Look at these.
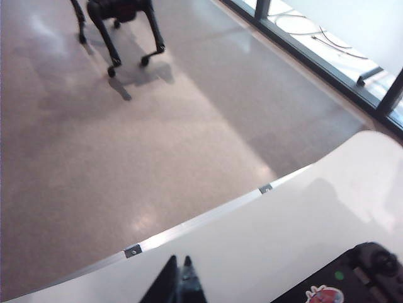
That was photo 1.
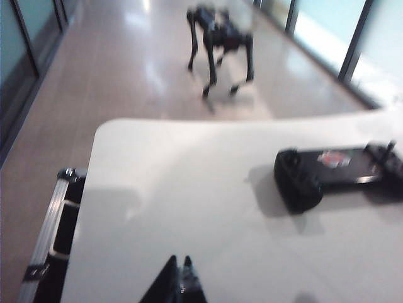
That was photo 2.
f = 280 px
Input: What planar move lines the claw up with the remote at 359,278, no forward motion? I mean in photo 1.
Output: right: 7.6 inches, then down: 8.8 inches
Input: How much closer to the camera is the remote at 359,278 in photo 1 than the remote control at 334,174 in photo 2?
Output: 3.9 inches
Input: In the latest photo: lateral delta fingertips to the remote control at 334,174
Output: right: 8.1 inches
